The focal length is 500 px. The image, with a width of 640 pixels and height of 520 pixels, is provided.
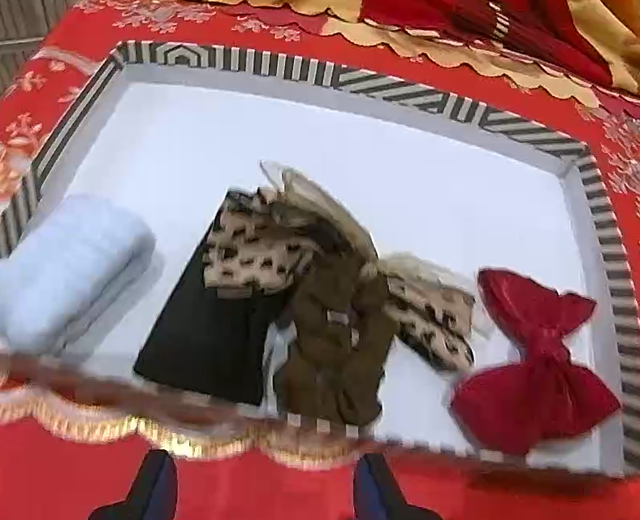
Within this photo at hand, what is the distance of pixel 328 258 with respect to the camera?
218 mm

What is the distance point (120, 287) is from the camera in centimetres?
22.2

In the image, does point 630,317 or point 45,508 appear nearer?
point 45,508

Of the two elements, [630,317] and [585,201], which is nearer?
[630,317]

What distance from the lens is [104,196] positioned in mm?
267

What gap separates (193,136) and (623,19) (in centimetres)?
52.3

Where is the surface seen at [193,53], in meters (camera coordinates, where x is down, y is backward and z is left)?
(-0.141, -0.309, 0.079)

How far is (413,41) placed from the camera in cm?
41.3

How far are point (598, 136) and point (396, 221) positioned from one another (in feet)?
0.861

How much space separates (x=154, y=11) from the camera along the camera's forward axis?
401 millimetres

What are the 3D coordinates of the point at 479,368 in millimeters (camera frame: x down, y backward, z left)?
(52, -241, -82)

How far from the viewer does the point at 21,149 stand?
27.8 cm

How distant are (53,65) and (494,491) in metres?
0.401

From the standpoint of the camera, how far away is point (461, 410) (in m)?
0.217

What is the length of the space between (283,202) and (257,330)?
53 millimetres

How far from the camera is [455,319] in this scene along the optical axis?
234mm

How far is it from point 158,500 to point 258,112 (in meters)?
0.273

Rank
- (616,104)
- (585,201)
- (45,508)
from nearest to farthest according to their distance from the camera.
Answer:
(45,508) < (585,201) < (616,104)

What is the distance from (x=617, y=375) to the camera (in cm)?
23.3

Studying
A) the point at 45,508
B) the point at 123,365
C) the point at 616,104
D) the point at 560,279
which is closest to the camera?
the point at 45,508

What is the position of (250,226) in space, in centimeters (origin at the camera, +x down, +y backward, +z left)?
(-1.4, -20.9, 2.9)

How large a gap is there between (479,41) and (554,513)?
0.411m

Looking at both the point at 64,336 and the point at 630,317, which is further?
the point at 630,317
